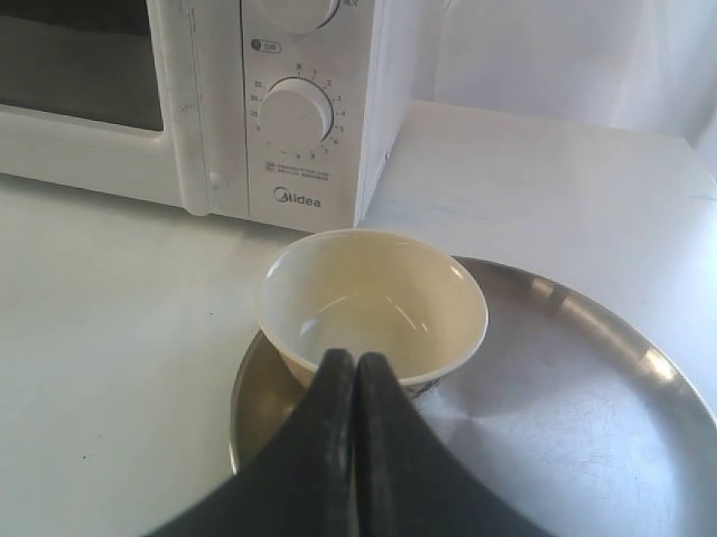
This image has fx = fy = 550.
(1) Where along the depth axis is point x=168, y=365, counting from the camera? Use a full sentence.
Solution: In camera coordinates, point x=168, y=365 has a depth of 0.327 m.
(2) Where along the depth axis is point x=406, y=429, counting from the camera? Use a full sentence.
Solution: In camera coordinates, point x=406, y=429 has a depth of 0.086 m.
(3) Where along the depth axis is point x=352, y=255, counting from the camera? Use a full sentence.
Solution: In camera coordinates, point x=352, y=255 has a depth of 0.360 m.
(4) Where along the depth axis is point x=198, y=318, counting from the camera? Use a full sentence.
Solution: In camera coordinates, point x=198, y=318 has a depth of 0.361 m.
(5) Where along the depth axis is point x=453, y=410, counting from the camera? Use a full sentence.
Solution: In camera coordinates, point x=453, y=410 has a depth of 0.311 m.
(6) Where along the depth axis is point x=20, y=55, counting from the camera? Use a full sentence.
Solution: In camera coordinates, point x=20, y=55 has a depth of 0.399 m.
